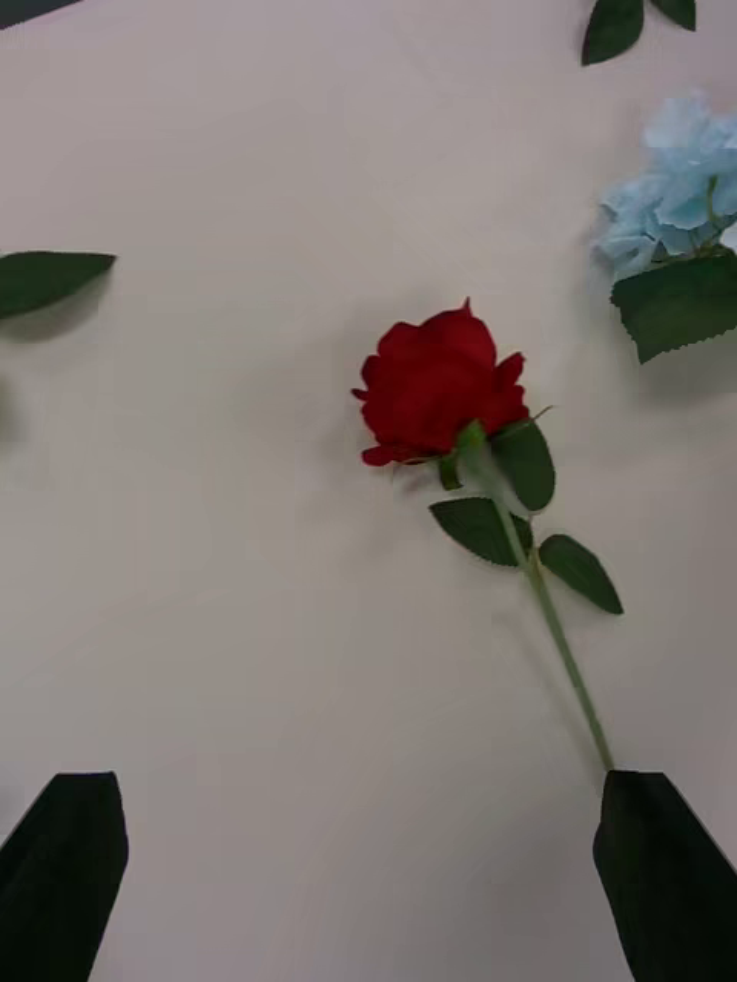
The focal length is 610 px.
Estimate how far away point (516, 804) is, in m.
0.302
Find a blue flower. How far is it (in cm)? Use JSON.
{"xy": [690, 189], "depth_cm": 32.2}
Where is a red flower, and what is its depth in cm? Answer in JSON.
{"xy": [423, 390], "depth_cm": 27.8}
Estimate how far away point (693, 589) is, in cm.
33.9
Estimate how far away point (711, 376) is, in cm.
36.9
